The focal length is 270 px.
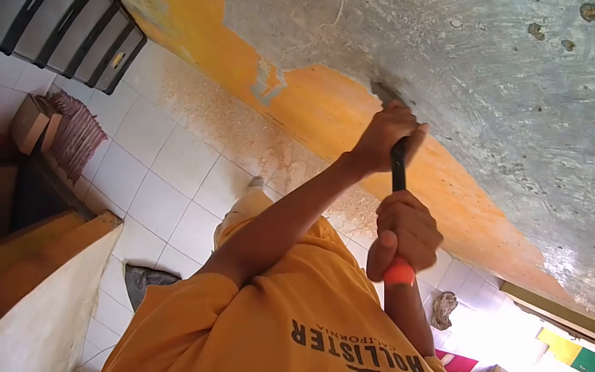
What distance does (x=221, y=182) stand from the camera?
56.42 inches

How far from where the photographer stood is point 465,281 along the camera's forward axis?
6.266 ft

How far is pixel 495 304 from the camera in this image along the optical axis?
2.082m

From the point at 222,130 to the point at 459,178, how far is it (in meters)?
1.185

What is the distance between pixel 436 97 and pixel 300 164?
1.216m

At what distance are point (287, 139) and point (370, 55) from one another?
3.672 feet

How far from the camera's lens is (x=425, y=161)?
60.4 cm

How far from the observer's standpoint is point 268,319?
0.251 meters

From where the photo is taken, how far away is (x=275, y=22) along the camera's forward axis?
0.427m

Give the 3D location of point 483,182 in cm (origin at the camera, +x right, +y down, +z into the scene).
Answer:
(39.4, -0.3, 48.2)

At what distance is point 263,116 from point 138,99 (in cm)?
73.4

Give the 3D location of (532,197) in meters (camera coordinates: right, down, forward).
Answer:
(0.440, 0.029, 0.372)

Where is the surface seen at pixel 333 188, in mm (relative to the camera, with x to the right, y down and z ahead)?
(54, 4, 403)

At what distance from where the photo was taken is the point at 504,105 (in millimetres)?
247

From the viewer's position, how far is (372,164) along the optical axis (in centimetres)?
39.6

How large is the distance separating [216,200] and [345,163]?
1.155 metres

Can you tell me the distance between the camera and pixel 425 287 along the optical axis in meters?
1.760

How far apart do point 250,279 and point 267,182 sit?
1130mm
